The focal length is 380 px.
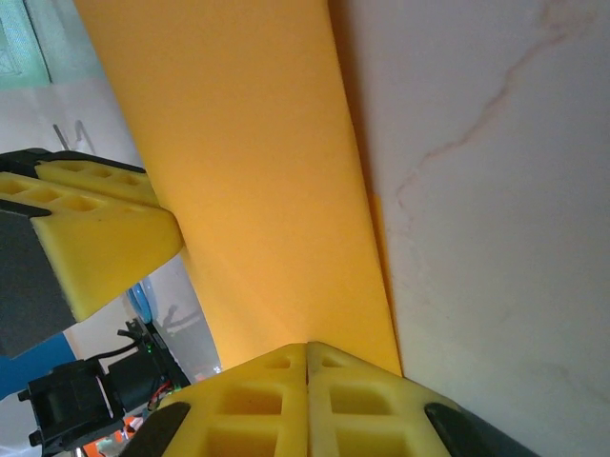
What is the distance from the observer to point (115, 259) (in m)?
0.118

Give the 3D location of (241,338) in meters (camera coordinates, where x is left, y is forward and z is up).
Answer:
(0.023, 0.137, -0.040)

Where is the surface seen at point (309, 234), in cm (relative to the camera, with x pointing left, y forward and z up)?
(-0.1, 7.7, -0.1)

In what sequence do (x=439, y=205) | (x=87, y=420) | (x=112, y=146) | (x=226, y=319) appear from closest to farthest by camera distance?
(x=439, y=205) → (x=226, y=319) → (x=112, y=146) → (x=87, y=420)

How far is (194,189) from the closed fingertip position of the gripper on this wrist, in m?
0.059

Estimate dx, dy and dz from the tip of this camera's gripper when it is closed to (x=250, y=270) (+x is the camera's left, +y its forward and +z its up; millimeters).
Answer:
(16, 12, 22)

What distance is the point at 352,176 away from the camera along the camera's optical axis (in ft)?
0.201

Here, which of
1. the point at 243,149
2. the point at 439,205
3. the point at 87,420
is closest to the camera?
the point at 439,205

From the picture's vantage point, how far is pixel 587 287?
0.128ft

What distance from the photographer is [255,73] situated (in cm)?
6.9

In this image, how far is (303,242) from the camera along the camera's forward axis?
79mm

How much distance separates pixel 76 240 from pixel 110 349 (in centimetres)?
74.4

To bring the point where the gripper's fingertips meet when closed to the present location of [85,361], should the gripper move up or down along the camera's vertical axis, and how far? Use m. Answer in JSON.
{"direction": "down", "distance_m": 0.126}

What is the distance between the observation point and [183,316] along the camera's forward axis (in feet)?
0.893

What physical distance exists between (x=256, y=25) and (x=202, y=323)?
0.630 feet

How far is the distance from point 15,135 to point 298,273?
2.255ft

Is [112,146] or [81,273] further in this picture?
[112,146]

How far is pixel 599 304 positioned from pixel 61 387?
0.496m

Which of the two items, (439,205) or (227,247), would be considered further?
(227,247)

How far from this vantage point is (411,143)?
0.051 metres

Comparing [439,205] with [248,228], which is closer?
[439,205]

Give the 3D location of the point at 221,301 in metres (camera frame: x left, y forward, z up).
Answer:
(0.030, 0.137, -0.027)

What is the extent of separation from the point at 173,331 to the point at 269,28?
33.8 centimetres

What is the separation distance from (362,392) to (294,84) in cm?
5.8

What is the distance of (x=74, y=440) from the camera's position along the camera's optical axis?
386 mm

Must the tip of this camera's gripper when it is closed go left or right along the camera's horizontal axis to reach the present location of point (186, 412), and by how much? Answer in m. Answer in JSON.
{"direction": "left", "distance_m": 0.021}

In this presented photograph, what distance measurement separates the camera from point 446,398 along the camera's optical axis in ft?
0.212
